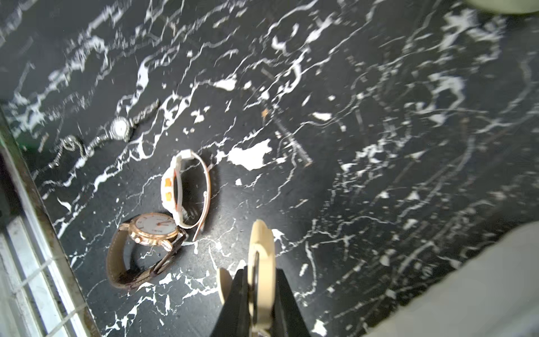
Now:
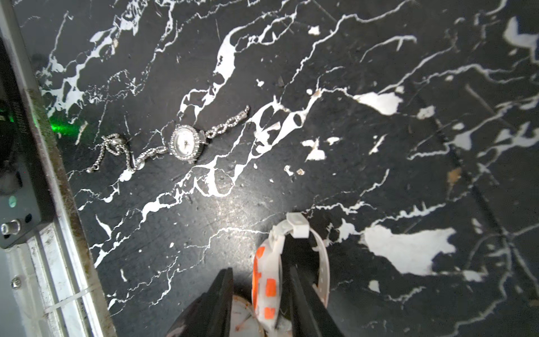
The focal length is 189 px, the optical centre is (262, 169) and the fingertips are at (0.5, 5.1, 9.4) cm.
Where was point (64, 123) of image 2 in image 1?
[29, 139]
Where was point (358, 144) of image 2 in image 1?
[219, 108]
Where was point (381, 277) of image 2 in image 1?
[240, 176]
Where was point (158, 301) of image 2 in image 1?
[110, 243]
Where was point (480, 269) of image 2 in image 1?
[283, 156]
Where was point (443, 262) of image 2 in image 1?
[267, 157]
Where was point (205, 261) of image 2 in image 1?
[141, 203]
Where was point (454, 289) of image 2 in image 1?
[274, 170]
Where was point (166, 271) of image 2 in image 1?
[115, 220]
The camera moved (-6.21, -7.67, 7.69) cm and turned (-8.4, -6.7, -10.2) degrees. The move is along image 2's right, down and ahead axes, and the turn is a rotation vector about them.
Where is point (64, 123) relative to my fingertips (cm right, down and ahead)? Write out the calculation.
Match in image 1: (29, 139)
Lens distortion: small
Without the rotation = (29, 139) rotated by (8.4, 6.7, 10.2) degrees = (79, 79)
Shift in y = 79 - 123 = -44 px
Pixels from centre = 79 - 169 = -90 px
Depth = (focal length · move down - pixels from centre · move ahead) / shift = (189 · (-7.67) - (-90) · 7.69) / (-44) = (-1449.63 - (-692.1)) / (-44) = -757.53 / (-44) = 17.2 cm
Right of the camera ≈ -18.0 cm
Down from the camera ≈ -4.0 cm
Offset = (right, down, depth) - fingertips = (-18.0, -4.0, 17.2) - (0.5, 5.1, 9.4) = (-18.5, -9.1, 7.8) cm
Between the fingers? no
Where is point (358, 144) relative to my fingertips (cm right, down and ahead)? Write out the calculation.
Match in image 1: (219, 108)
Lens distortion: small
Without the rotation = (219, 108) rotated by (8.4, 6.7, 10.2) degrees = (254, 72)
Shift in x = 254 - 358 = -104 px
Pixels from centre = 254 - 262 = -8 px
Depth = (focal length · move right - pixels from centre · move ahead) / shift = (189 · (-6.21) - (-8) · 7.69) / (-104) = (-1173.69 - (-61.52)) / (-104) = -1112.17 / (-104) = 10.7 cm
Right of the camera = (x - centre x) · depth / focal length = (358 - 262) · 10.7 / 189 = 5.4 cm
Down from the camera = (y - centre y) · depth / focal length = (144 - 169) · 10.7 / 189 = -1.4 cm
Offset = (right, down, depth) - fingertips = (5.4, -1.4, 10.7) - (0.5, 5.1, 9.4) = (4.9, -6.5, 1.3) cm
Between the fingers? no
